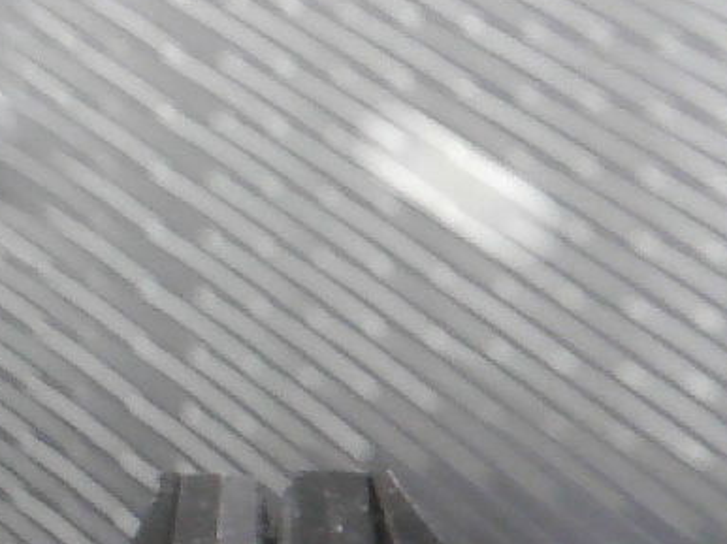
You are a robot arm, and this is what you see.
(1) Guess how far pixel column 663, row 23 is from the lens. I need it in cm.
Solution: Around 26.0 centimeters.
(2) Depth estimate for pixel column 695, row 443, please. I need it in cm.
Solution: Around 25.0 centimeters.
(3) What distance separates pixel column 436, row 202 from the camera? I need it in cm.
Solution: Around 26.1 centimeters.
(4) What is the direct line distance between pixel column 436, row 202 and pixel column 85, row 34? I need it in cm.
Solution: Around 11.5 centimeters.
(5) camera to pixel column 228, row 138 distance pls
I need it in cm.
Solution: Around 26.7 centimeters.
